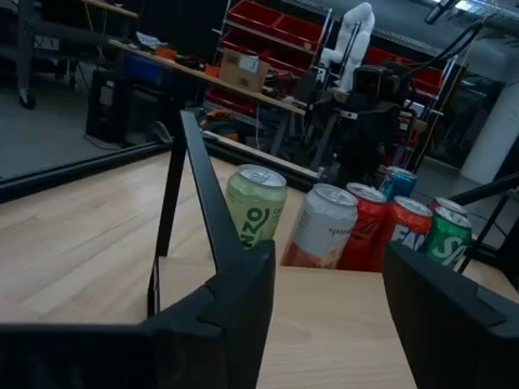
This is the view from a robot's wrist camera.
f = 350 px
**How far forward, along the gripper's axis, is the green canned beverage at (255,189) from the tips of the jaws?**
24.4 cm

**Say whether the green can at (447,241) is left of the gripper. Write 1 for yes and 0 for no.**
0

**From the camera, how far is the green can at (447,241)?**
45.1 cm

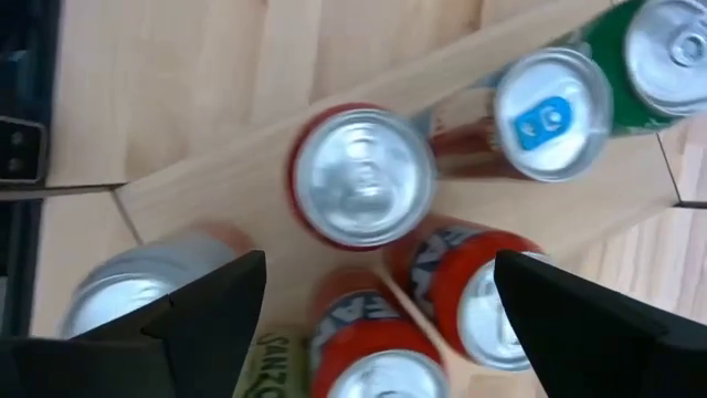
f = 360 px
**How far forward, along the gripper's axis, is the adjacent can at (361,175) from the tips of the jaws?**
3.6 cm

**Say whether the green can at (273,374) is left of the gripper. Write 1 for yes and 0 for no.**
1

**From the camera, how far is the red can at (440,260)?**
17.3 cm

